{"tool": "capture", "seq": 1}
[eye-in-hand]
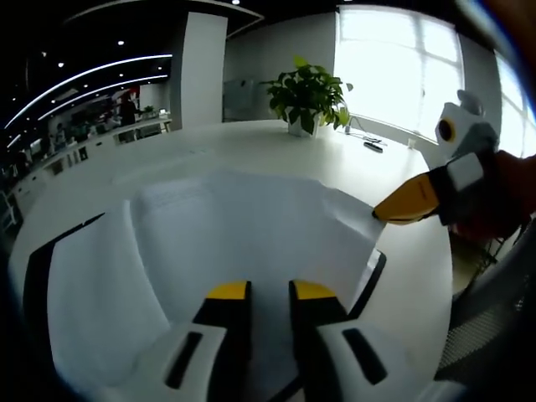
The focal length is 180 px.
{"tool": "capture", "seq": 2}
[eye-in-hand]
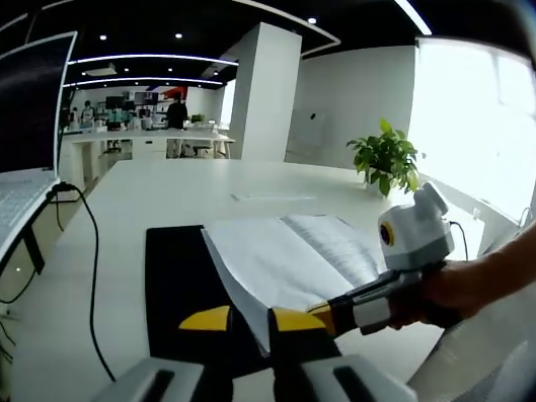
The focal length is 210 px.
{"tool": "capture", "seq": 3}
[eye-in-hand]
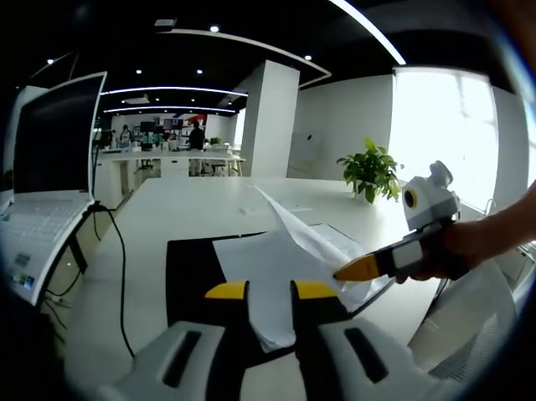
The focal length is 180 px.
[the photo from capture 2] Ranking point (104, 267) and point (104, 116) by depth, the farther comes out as point (104, 116).
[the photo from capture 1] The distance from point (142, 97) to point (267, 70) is 5.09 meters.
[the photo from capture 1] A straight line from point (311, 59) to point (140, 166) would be 2.68 meters long.
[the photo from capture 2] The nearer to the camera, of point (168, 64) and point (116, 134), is point (116, 134).
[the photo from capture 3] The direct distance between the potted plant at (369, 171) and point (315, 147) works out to 2.63 meters.
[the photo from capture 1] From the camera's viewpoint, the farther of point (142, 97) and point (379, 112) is point (142, 97).
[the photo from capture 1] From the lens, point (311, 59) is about 1.93 meters away.
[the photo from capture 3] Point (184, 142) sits 4.20 meters from the camera.
